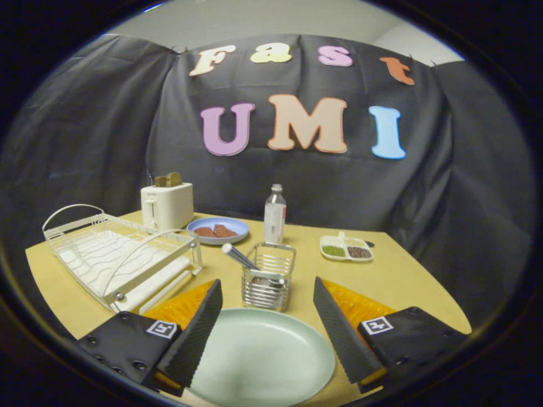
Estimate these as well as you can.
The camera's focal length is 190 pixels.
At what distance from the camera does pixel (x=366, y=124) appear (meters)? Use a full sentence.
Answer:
Pixel (x=366, y=124) appears at a camera distance of 0.683 m.
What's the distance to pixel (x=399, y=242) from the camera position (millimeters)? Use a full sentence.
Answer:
Pixel (x=399, y=242) lies at roughly 743 mm from the camera.
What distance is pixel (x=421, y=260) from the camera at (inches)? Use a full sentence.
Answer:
Pixel (x=421, y=260) appears at a camera distance of 27.9 in.
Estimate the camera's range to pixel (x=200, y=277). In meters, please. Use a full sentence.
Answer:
From the viewpoint of this photo, pixel (x=200, y=277) is 0.364 m away.
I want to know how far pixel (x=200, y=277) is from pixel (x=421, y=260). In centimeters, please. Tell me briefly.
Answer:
Straight-line distance, pixel (x=200, y=277) to pixel (x=421, y=260): 103.8 cm.
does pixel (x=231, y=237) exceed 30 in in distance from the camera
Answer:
No.
